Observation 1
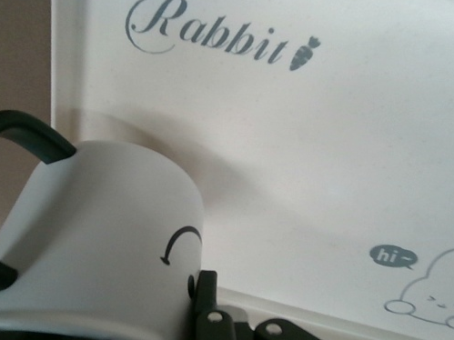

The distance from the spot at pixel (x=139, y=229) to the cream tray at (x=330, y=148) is ten centimetres.
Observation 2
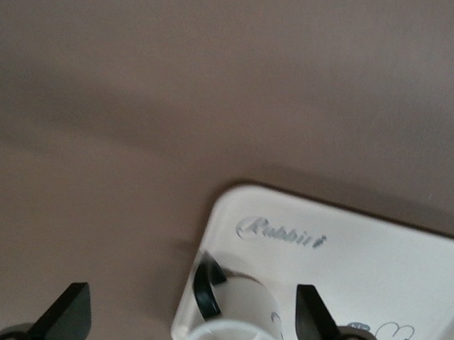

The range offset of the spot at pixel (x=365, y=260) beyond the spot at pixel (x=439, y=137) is five centimetres.
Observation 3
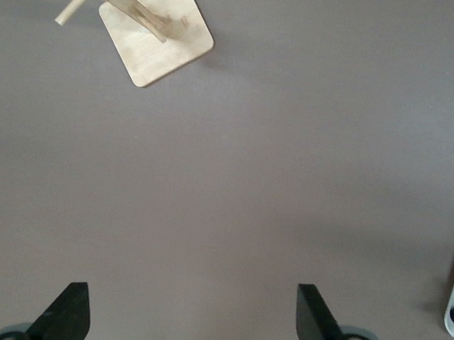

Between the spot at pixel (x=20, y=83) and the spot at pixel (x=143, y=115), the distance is twenty-six centimetres.
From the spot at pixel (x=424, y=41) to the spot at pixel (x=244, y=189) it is thirty-eight centimetres.
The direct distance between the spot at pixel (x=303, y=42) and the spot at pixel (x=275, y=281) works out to forty-three centimetres.
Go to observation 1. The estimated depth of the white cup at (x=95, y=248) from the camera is eleven centimetres.
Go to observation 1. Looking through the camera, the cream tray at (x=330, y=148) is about eighteen centimetres away.
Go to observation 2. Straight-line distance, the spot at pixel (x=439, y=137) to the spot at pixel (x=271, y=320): twenty-two centimetres.
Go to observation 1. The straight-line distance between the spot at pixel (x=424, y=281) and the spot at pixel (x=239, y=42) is eighteen centimetres.
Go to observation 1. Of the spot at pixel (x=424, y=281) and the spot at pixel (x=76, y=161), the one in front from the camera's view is the spot at pixel (x=76, y=161).
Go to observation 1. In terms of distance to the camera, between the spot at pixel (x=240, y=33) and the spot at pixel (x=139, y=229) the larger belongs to the spot at pixel (x=240, y=33).
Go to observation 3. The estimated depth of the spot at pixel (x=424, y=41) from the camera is fifty-seven centimetres.
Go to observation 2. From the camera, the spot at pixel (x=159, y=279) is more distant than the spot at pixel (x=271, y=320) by five centimetres.
